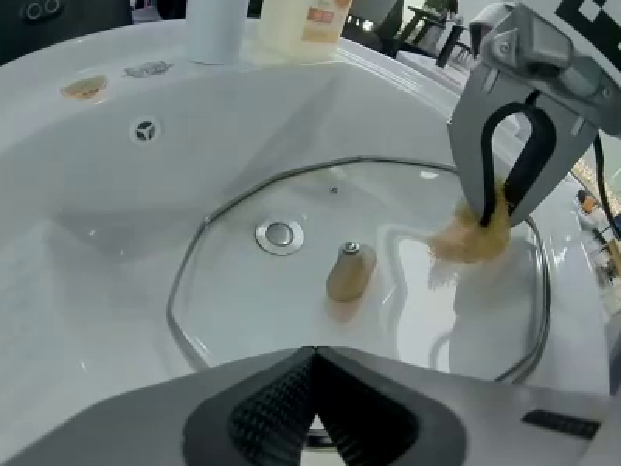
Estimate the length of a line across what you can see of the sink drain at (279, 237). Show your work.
Actual size: about 5.9 cm
Opposite edges: (255, 237), (303, 237)
Size in pixels = 303 - 255 = 48 px
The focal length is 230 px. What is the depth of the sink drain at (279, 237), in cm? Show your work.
Depth = focal length * actual size / size in pixels = 230 * 5.9 / 48 = 28.3 cm
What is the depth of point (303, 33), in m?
0.22
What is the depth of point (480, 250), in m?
0.14
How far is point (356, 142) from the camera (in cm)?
33.8
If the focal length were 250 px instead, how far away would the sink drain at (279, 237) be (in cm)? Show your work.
Depth = focal length * actual size / size in pixels = 250 * 5.9 / 48 = 30.7 cm
